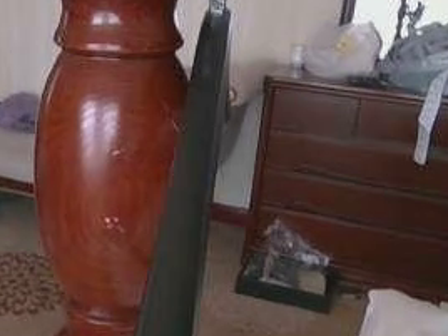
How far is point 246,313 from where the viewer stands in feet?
8.748

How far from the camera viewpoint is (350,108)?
2839 mm

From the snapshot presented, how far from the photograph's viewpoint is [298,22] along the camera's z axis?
10.816 ft

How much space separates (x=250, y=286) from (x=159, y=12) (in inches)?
102.27

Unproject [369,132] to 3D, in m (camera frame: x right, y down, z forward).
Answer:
(0.600, -0.140, 2.844)

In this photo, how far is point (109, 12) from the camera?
281mm

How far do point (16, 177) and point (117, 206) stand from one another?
113.63 inches

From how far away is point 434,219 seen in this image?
9.409 feet

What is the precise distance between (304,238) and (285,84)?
0.694 m

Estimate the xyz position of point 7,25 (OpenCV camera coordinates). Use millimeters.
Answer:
(-1227, -805, 3692)

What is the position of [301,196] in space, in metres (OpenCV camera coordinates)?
(0.339, 0.131, 2.981)

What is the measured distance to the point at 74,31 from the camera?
28.8cm

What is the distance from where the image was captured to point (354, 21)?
317.1 centimetres

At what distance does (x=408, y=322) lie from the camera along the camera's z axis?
139.7 centimetres

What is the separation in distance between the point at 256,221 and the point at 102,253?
109.26 inches

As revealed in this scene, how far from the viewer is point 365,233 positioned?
2949mm
